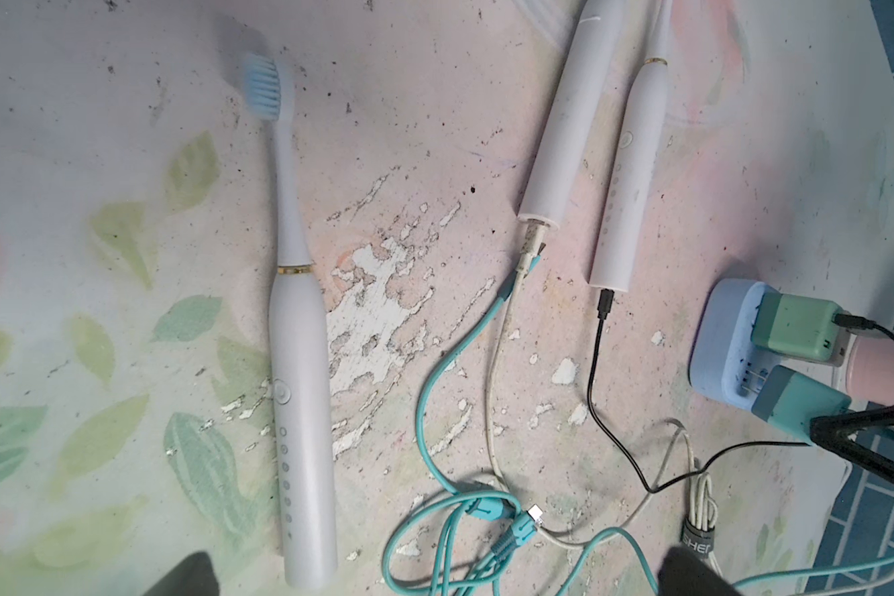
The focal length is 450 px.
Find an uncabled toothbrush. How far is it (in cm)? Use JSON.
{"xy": [302, 427], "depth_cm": 19.0}
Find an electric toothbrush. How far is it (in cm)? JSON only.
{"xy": [566, 100], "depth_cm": 25.2}
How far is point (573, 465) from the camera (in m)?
0.320
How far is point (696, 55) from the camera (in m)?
0.323
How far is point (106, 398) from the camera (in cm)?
17.2
